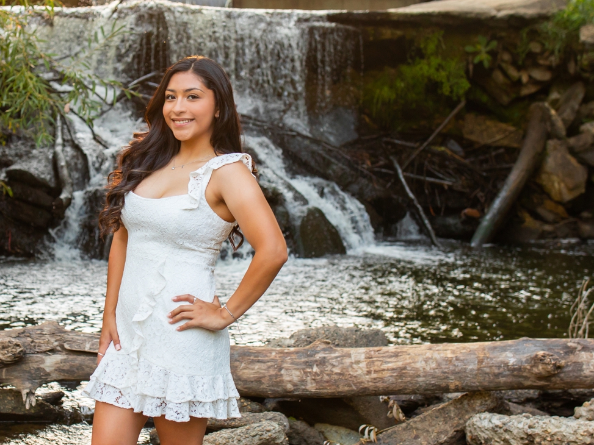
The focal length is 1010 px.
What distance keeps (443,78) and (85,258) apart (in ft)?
20.0

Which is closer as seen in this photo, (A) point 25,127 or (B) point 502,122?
(A) point 25,127

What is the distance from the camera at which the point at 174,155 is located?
3.30 m

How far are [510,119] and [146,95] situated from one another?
5.54 m

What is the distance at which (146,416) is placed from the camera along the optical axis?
125 inches

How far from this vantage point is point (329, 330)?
240 inches

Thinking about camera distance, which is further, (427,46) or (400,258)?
(427,46)

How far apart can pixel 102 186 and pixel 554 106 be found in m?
6.75

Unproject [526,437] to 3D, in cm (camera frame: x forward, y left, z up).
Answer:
(493, -105, -101)

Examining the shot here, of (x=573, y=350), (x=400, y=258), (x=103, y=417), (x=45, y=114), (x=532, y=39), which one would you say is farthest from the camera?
(x=532, y=39)

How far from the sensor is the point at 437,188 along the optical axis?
14.6 meters

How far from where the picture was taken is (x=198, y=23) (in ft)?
45.1

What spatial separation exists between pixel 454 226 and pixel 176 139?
11.4 m

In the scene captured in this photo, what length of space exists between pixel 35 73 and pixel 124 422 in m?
4.98

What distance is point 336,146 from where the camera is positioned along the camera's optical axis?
14.4m

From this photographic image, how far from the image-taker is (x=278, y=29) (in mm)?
14108

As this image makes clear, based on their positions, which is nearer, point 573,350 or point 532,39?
point 573,350

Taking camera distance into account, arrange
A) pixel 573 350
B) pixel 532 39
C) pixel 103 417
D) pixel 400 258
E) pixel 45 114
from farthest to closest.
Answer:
1. pixel 532 39
2. pixel 400 258
3. pixel 45 114
4. pixel 573 350
5. pixel 103 417

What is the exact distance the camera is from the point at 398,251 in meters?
12.8

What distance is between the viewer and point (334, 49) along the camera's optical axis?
14436 millimetres

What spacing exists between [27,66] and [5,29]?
0.47 m

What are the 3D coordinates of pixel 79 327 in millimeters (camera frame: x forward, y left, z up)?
(6953, 1521, -740)

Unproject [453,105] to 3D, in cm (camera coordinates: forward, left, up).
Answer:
(1520, -225, 173)
